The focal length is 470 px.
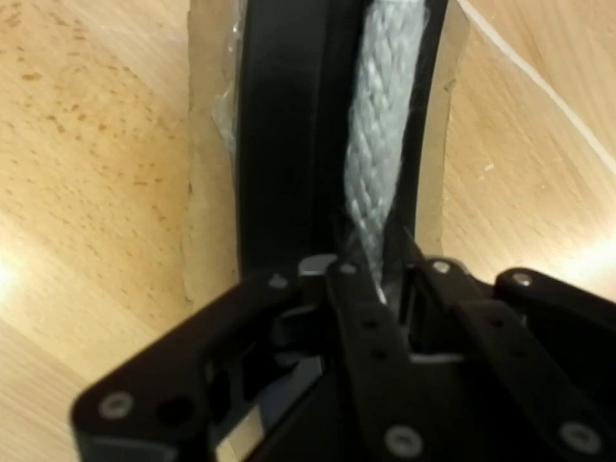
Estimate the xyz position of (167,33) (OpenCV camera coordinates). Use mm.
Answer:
(-60, -85, 201)

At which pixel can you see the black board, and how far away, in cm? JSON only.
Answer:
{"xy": [279, 142], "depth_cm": 14.7}

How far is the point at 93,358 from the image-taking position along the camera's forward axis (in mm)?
232

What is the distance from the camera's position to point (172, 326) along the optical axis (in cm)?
23.6

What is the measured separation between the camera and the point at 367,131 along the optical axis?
14.3 cm

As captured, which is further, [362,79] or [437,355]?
[362,79]

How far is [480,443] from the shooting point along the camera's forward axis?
3.02 inches

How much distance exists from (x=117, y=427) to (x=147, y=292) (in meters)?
0.16

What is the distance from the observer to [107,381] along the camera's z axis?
0.09 m

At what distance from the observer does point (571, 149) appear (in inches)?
9.88

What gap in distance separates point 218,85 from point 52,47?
0.228 feet

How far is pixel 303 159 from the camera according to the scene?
0.490 ft

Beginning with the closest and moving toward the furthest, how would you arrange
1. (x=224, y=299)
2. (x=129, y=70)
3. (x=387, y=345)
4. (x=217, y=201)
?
(x=387, y=345) < (x=224, y=299) < (x=129, y=70) < (x=217, y=201)

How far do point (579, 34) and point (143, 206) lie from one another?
0.743 ft

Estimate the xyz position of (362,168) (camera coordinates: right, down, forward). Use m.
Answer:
(0.017, -0.019, 0.147)

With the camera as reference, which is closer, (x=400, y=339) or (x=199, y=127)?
(x=400, y=339)

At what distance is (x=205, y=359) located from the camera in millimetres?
91

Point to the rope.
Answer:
(382, 115)

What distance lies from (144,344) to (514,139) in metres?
0.21
